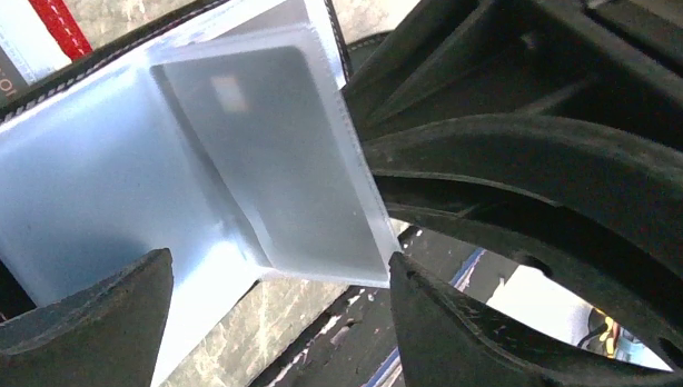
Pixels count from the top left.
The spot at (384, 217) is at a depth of 130 mm.
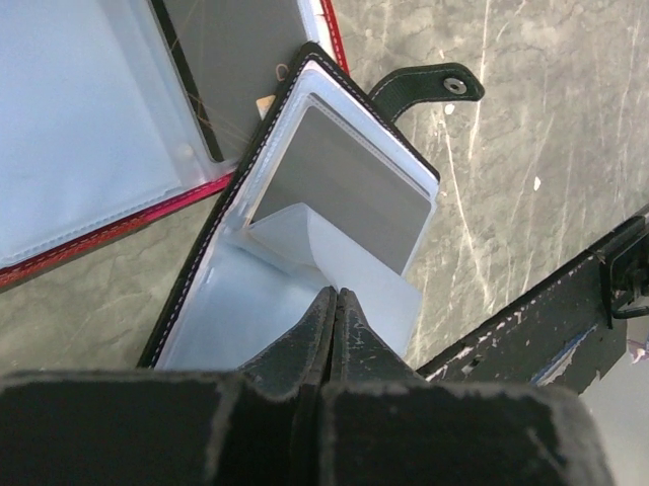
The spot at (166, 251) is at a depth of 156 mm.
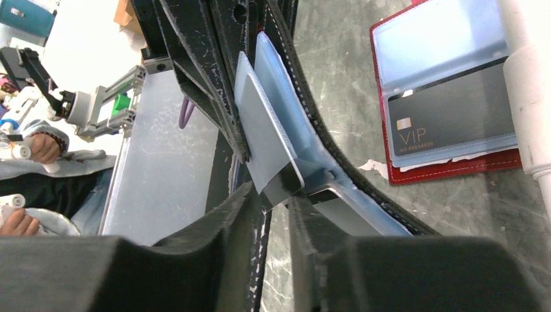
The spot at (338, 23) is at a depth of 315 mm.
